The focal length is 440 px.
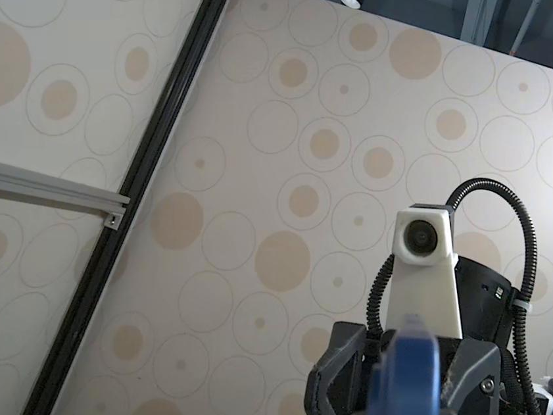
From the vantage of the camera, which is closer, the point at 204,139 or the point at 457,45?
the point at 457,45

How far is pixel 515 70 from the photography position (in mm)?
754

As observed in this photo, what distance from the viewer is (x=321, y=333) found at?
82.2 cm

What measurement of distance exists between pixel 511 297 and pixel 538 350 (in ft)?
1.61

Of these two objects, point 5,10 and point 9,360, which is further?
point 9,360

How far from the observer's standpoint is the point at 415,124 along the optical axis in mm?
805

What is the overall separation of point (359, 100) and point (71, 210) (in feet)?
1.72

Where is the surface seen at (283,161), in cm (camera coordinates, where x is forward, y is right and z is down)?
(88.1, 2.1, -8.4)

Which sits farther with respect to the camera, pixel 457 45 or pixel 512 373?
pixel 457 45

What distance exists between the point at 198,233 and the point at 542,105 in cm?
69.4

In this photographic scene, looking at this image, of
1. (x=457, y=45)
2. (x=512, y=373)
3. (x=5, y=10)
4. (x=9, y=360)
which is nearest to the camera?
(x=512, y=373)

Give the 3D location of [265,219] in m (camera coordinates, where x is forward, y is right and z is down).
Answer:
(0.880, -0.012, 0.021)

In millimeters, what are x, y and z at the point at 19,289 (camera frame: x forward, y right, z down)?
(837, -380, 116)

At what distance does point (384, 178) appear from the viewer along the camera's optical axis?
0.81 m

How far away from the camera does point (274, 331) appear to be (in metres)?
0.85

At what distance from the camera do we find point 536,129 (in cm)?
73.0

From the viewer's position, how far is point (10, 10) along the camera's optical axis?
65.3cm

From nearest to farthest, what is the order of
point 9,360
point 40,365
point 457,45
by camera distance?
point 457,45 → point 9,360 → point 40,365

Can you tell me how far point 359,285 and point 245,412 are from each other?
0.29 metres

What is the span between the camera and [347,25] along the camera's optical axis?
0.87 m

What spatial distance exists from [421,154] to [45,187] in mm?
597

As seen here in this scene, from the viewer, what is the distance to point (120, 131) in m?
0.89

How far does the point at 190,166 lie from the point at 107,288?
0.851 ft
